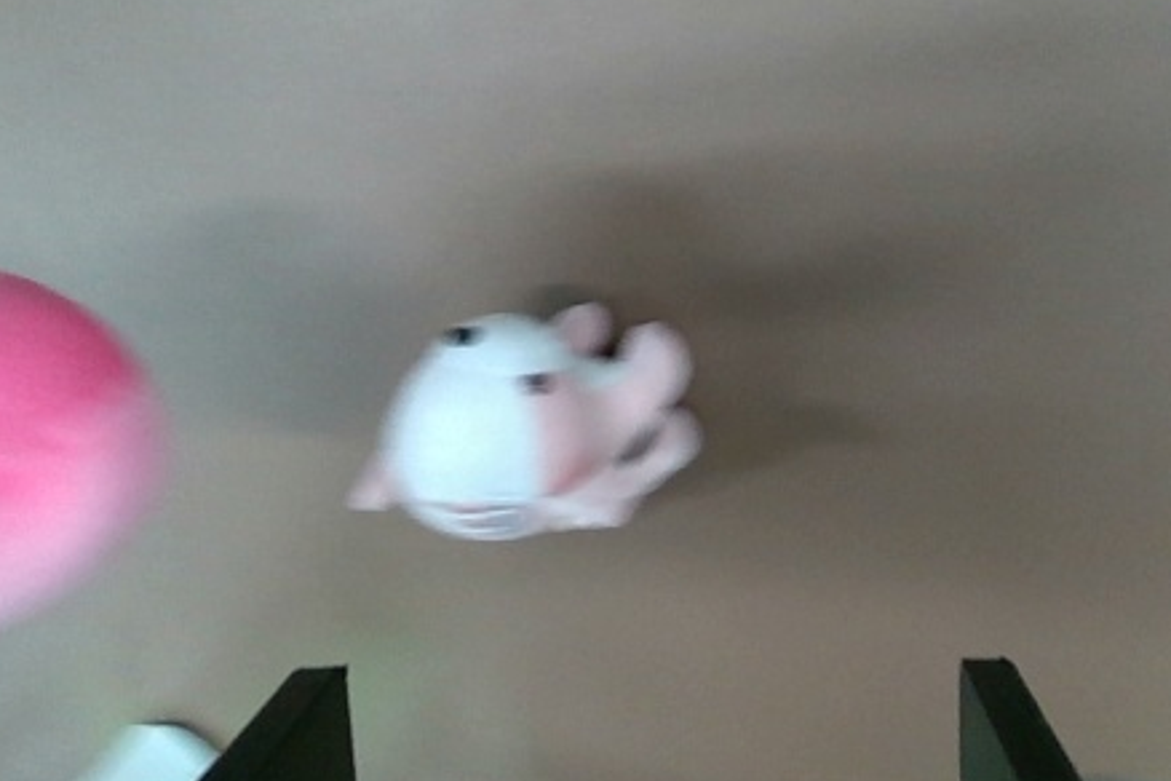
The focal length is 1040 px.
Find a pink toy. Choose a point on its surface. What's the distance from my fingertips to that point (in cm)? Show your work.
Where the fingertips would meet: at (657, 680), depth ~ 16.4 cm
Pink toy: at (519, 434), depth ~ 48.7 cm
Ahead = object depth - fingertip depth = 48.7 - 16.4 = 32.3 cm
Right of the fingertips ~ -8.6 cm
Down from the fingertips ~ 0.2 cm
Distance = sqrt(ahead**2 + right**2 + down**2) = sqrt(32.3**2 + (-8.6)**2 + 0.2**2) = 33.4 cm
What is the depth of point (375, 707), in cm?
85.6
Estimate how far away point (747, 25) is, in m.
0.527
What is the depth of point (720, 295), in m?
0.586
